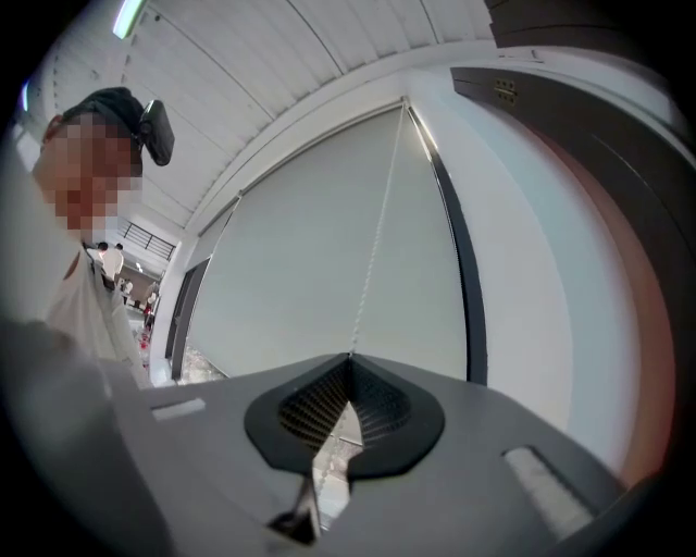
If you measured from the camera, would the surface at (245, 181) or the surface at (303, 416) be closer? Tell me briefly. The closer one is the surface at (303, 416).
Estimate depth: the surface at (437, 380). Tell me briefly. Somewhere near 6.7cm.
Quick one: depth of the surface at (437, 388)? Tell me briefly. The camera is 6.0cm from the surface at (437, 388).
Work out how far the surface at (245, 181) is from the surface at (303, 416). Tell me briefly. Close to 194.4cm.
In the actual world, the surface at (272, 148) is how far from the surface at (443, 384)? Tell me briefly. roughly 165.3cm
Hey, which is nearer the camera, the surface at (413, 398) or the surface at (272, 148)? Tell me briefly. That's the surface at (413, 398).
